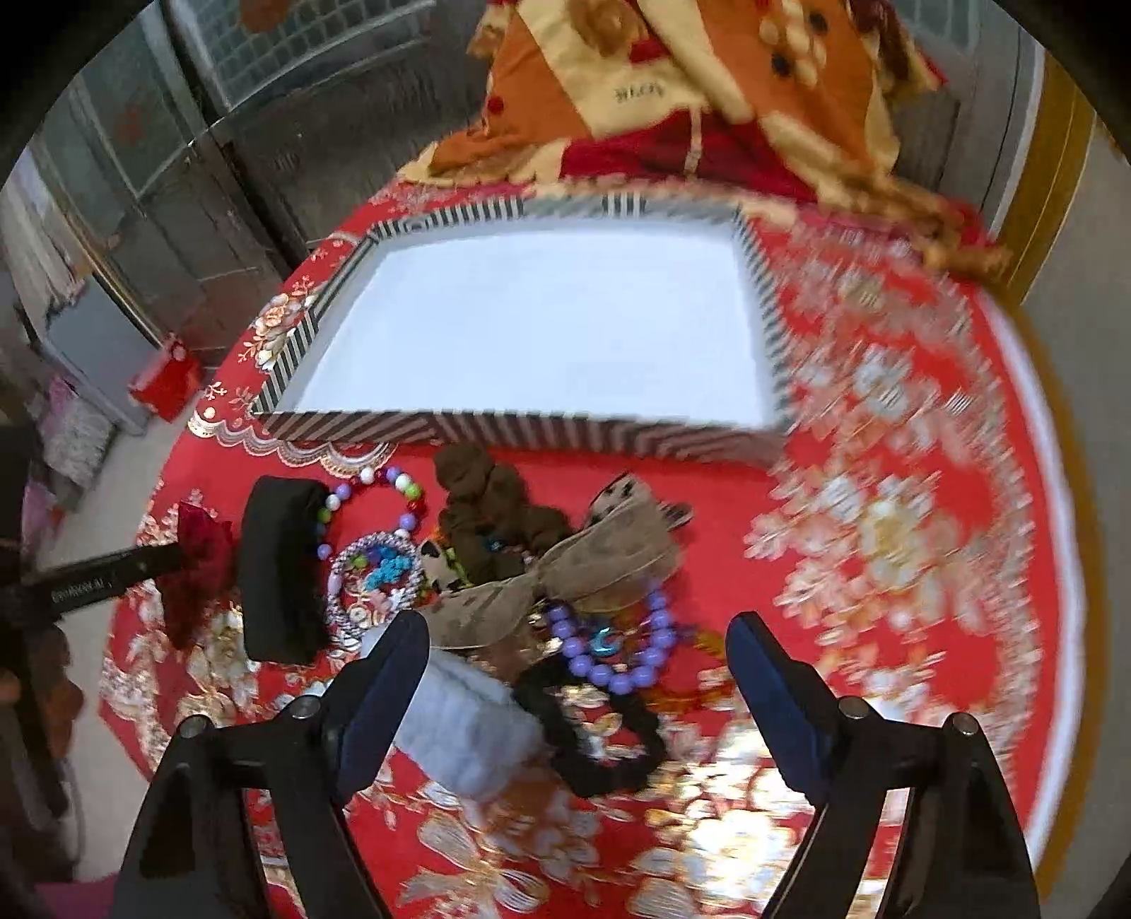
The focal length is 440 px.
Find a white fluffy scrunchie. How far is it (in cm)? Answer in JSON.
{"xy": [466, 736], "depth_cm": 14.3}
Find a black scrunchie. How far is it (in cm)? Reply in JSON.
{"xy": [601, 741], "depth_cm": 16.8}
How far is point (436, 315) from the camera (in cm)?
29.1
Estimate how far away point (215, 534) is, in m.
0.216
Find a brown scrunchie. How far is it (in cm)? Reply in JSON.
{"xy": [488, 515], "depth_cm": 19.2}
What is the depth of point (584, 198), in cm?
28.9
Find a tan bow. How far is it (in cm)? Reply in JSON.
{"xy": [565, 573], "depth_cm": 16.9}
